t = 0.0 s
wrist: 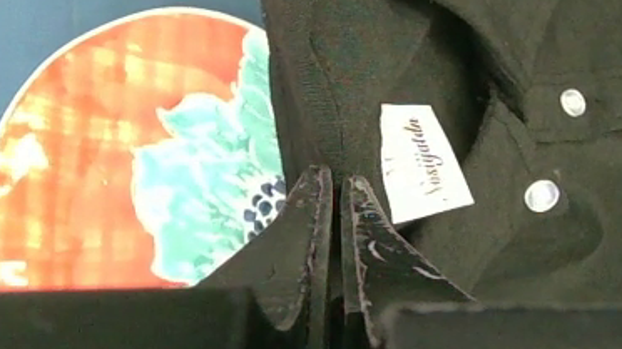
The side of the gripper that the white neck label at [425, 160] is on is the right.
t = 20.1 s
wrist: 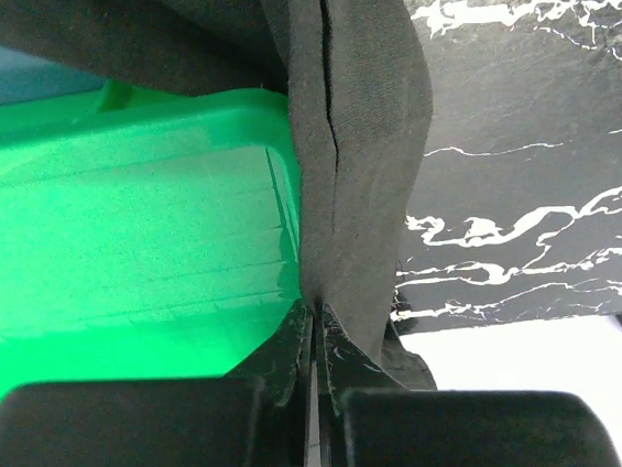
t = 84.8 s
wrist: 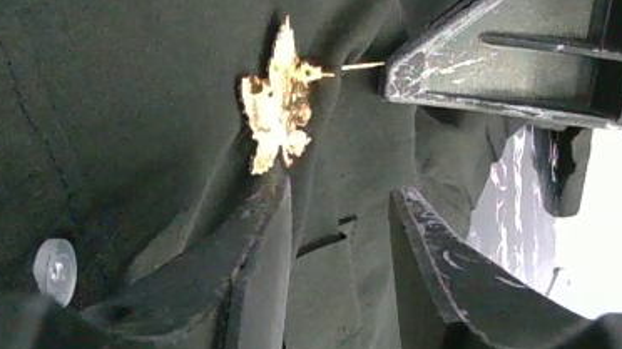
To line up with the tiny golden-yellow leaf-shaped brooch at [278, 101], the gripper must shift left.
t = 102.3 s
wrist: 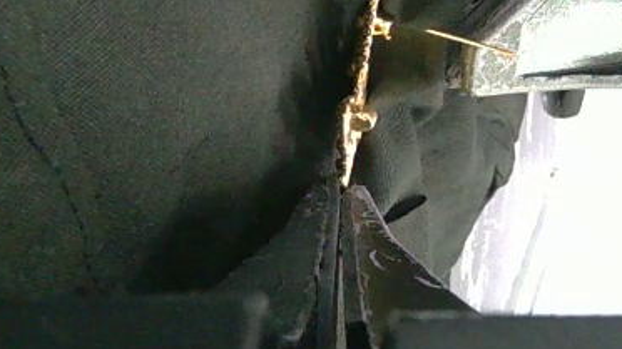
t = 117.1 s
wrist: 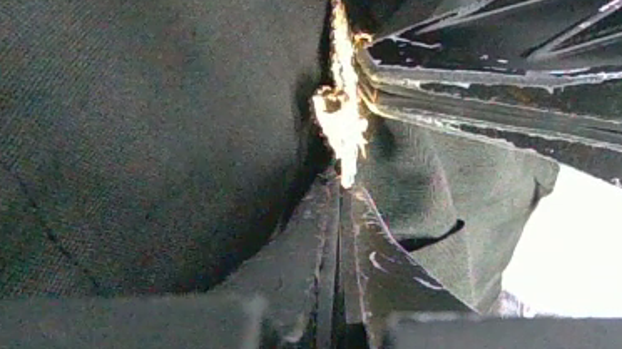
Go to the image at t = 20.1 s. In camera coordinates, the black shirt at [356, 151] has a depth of 6 in.
